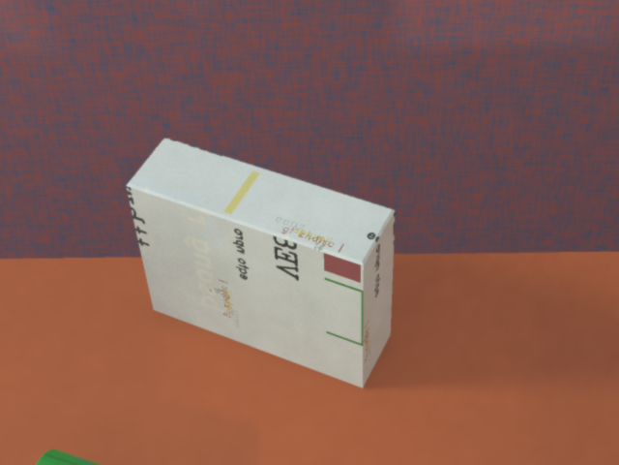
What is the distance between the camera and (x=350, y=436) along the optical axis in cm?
37.7

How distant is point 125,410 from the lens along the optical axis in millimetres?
387

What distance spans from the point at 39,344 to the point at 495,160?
41.8 centimetres

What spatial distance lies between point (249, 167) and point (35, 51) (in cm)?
35.9

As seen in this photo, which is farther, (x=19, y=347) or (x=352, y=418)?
(x=19, y=347)

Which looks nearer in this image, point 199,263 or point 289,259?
point 289,259

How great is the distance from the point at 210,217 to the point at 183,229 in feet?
0.052

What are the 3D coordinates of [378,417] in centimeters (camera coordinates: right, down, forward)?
(2.4, 6.4, 38.2)

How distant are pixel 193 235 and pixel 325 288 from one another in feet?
0.160

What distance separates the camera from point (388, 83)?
698mm

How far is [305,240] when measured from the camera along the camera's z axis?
346 millimetres

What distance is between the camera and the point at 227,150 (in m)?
0.744

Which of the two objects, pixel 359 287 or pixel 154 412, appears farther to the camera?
pixel 154 412

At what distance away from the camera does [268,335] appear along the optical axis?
15.44 inches

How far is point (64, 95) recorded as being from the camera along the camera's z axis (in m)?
0.709

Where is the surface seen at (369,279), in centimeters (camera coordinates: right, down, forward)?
(1.9, 1.5, 35.2)

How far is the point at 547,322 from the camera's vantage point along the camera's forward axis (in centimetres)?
40.7
